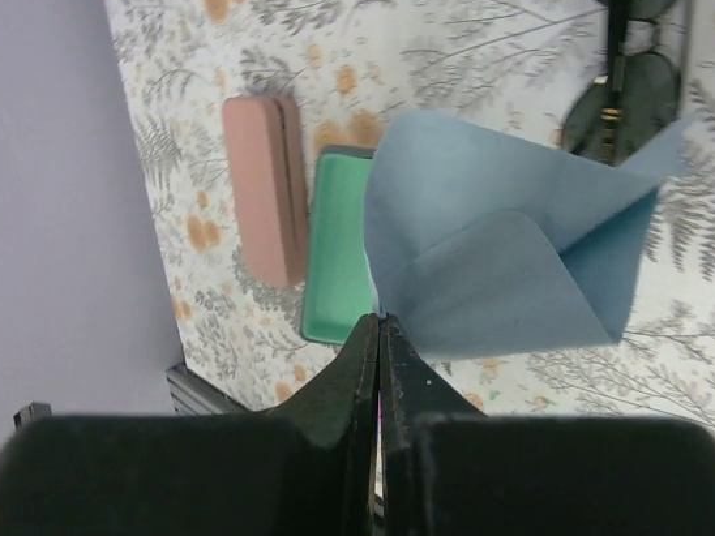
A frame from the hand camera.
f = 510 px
(1) depth from camera for the surface at <212, 351>
(in centimetres) Roughly is fine.
Solution: Maybe 69 cm.
(2) Which is the more faraway one, the surface at <679, 11> or the surface at <427, 399>?
Solution: I think the surface at <679, 11>.
(3) I want to know how far the surface at <423, 77> is from the camera. (in centimetres) Roughly is fine.
Solution: Close to 32 cm.
(4) What's the z-distance of the surface at <668, 334> from the camera, in centimetres? Roughly is fine.
Solution: Maybe 25 cm.
(5) Which lies at a shorter distance from the camera: the surface at <707, 309> or the surface at <266, 88>?
Solution: The surface at <707, 309>, it seems.
